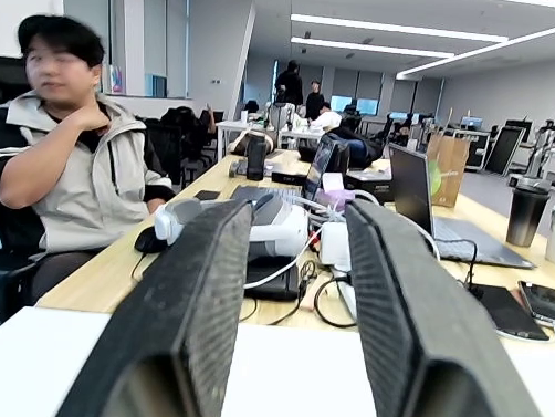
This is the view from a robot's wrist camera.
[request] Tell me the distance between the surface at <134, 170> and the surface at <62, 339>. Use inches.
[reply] 27.0 in
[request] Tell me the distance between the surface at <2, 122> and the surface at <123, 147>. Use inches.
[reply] 11.0 in
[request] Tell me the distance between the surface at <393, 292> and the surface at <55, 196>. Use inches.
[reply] 41.5 in
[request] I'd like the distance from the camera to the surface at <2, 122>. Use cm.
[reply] 89.7 cm
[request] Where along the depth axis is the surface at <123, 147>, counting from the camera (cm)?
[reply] 102.2 cm
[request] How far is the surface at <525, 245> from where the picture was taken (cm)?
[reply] 94.0 cm
